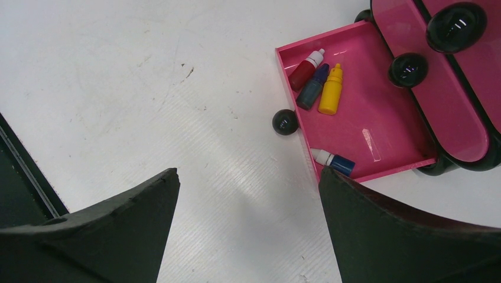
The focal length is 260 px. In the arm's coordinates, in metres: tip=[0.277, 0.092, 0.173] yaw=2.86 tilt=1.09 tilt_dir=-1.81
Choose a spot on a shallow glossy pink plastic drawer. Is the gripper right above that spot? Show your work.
Shallow glossy pink plastic drawer: at (374, 132)
Spot straight below the gripper: (261, 186)
Gap right in the picture ≈ 0.132 m
Gap up in the picture ≈ 0.060 m
Picture right, in the arm's axes = (cos(yaw), sin(yaw)) = (cos(2.86), sin(2.86)) = (-0.961, 0.278)
Picture up, in the arm's axes = (-sin(yaw), cos(yaw)) = (-0.278, -0.961)
Move = gap right × picture right + gap up × picture up = 0.132 × (-0.961, 0.278) + 0.060 × (-0.278, -0.961) = (-0.144, -0.021) m
New position = tip + move = (0.277, 0.092) + (-0.144, -0.021) = (0.133, 0.071) m
Length of the move = √((-0.144)² + (-0.021)²) = 0.146 m
Lined up (within 0.02 m)? 0.146 ≥ 0.02, so no
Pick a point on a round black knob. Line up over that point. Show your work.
Round black knob: at (458, 23)
Spot straight below the gripper: (261, 186)
Gap right in the picture ≈ 0.130 m
Gap up in the picture ≈ 0.093 m
Picture right, in the arm's axes = (cos(yaw), sin(yaw)) = (cos(2.86), sin(2.86)) = (-0.961, 0.278)
Picture up, in the arm's axes = (-sin(yaw), cos(yaw)) = (-0.278, -0.961)
Move = gap right × picture right + gap up × picture up = 0.130 × (-0.961, 0.278) + 0.093 × (-0.278, -0.961) = (-0.151, -0.053) m
New position = tip + move = (0.277, 0.092) + (-0.151, -0.053) = (0.126, 0.039) m
Length of the move = √((-0.151)² + (-0.053)²) = 0.160 m
Lined up already (within 0.02 m)? 0.160 ≥ 0.02, so no
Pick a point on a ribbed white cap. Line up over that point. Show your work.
Ribbed white cap: at (315, 58)
Spot straight below the gripper: (261, 186)
Gap right in the picture ≈ 0.067 m
Gap up in the picture ≈ 0.149 m
Picture right, in the arm's axes = (cos(yaw), sin(yaw)) = (cos(2.86), sin(2.86)) = (-0.961, 0.278)
Picture up, in the arm's axes = (-sin(yaw), cos(yaw)) = (-0.278, -0.961)
Move = gap right × picture right + gap up × picture up = 0.067 × (-0.961, 0.278) + 0.149 × (-0.278, -0.961) = (-0.106, -0.125) m
New position = tip + move = (0.277, 0.092) + (-0.106, -0.125) = (0.171, -0.033) m
Length of the move = √((-0.106)² + (-0.125)²) = 0.164 m
Lined up already (within 0.02 m)? 0.164 ≥ 0.02, so no
